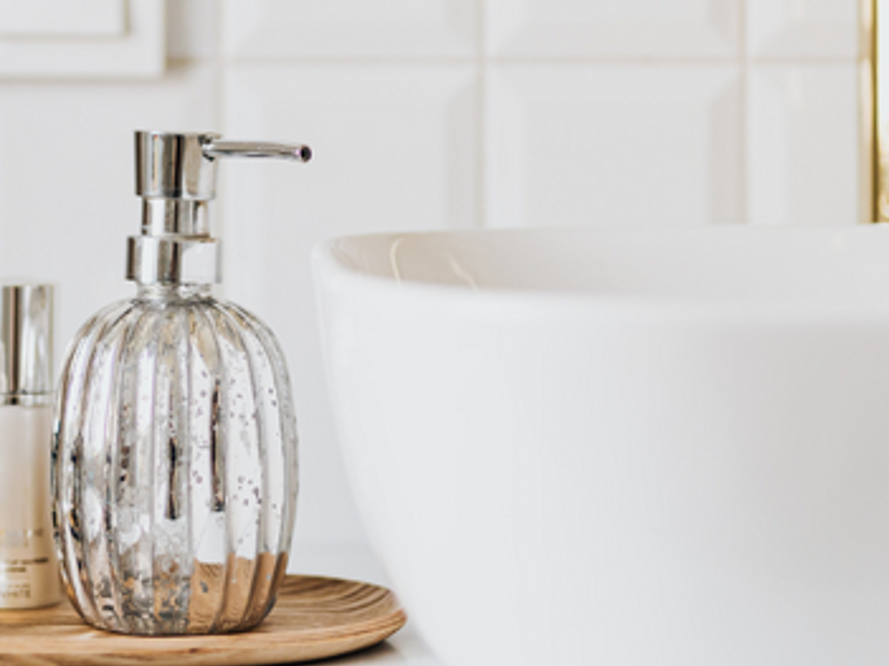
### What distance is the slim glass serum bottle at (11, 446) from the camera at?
Relative to the camera, the slim glass serum bottle at (11, 446) sits at a depth of 83.9 cm.

